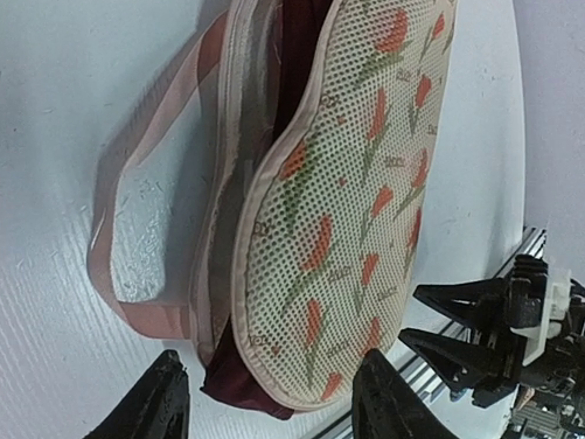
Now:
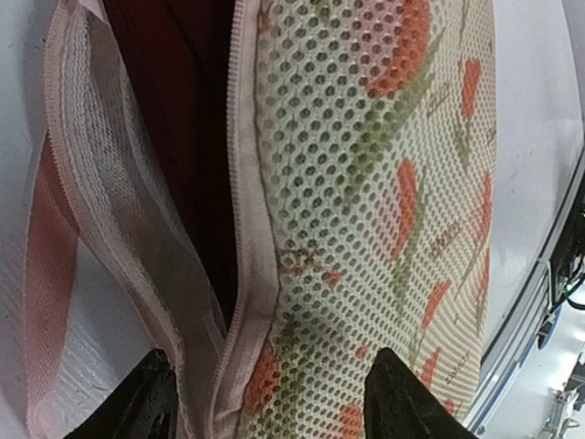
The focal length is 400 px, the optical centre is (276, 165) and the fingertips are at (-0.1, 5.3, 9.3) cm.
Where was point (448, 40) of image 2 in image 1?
[414, 49]
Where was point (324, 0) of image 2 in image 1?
[366, 7]
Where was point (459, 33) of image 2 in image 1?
[421, 54]
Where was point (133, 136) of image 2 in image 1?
[265, 36]
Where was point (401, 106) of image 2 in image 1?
[386, 59]
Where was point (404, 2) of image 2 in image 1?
[397, 20]
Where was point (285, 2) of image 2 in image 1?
[352, 2]
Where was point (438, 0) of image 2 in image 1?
[411, 26]
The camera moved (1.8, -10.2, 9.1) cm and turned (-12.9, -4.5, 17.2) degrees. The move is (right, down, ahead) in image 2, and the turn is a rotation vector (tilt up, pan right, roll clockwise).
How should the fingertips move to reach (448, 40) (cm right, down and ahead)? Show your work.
In image 1: (414, 49)
Lens distortion: too large to triangulate
Estimated depth ≈ 10.0 cm
Right of the camera ≈ 4.8 cm
Down from the camera ≈ -3.5 cm
From the fingertips = (right, down, depth) - fingertips = (4.8, -3.5, 10.0) - (-0.1, 5.3, 9.3) = (4.9, -8.8, 0.7) cm
If I closed now, would that point be between the fingertips? no
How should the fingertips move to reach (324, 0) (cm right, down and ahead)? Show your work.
In image 1: (366, 7)
Lens distortion: too large to triangulate
Estimated depth ≈ 7.7 cm
Right of the camera ≈ 1.0 cm
Down from the camera ≈ -3.4 cm
From the fingertips = (right, down, depth) - fingertips = (1.0, -3.4, 7.7) - (-0.1, 5.3, 9.3) = (1.1, -8.7, -1.6) cm
If I closed now, would that point be between the fingertips? no
